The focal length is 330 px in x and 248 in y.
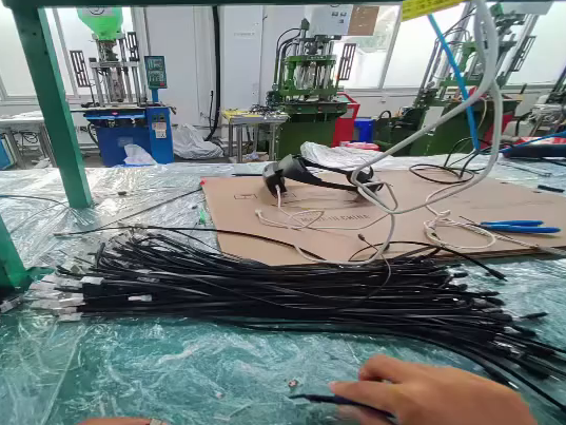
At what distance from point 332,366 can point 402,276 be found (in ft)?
0.661

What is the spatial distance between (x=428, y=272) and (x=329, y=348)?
0.223 meters

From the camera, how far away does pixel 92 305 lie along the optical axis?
0.351 m

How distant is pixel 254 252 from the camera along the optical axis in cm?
51.6

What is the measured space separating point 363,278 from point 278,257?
0.398 ft

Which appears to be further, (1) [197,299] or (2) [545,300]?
(2) [545,300]

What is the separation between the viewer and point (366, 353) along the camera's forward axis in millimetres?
349

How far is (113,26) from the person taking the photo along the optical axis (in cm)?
245.2

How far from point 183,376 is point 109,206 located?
0.547 metres

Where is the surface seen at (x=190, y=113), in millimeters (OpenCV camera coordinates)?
(-1244, -1755, 4320)

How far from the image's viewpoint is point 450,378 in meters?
0.201

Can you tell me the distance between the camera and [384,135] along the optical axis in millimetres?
5279

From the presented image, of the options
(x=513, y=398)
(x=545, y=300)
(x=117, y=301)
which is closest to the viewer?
(x=513, y=398)

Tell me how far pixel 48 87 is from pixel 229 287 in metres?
0.545

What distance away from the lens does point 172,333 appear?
0.336 m

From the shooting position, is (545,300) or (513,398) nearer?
(513,398)

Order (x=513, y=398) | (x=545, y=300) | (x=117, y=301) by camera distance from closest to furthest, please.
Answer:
(x=513, y=398) < (x=117, y=301) < (x=545, y=300)

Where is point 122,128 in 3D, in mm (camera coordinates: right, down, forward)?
(-1708, -1208, 3303)

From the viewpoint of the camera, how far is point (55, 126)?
1.805ft

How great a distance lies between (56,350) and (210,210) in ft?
1.505

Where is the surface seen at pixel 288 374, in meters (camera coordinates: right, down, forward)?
(0.004, 0.202, 0.304)

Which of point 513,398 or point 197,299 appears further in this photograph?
point 197,299

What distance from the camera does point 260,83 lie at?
4065mm
